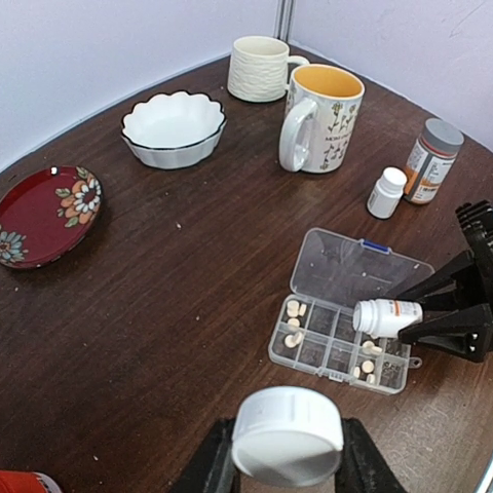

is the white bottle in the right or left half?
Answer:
Right
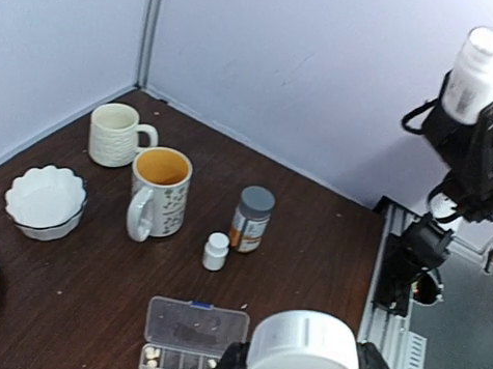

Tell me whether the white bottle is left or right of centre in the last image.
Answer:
Right
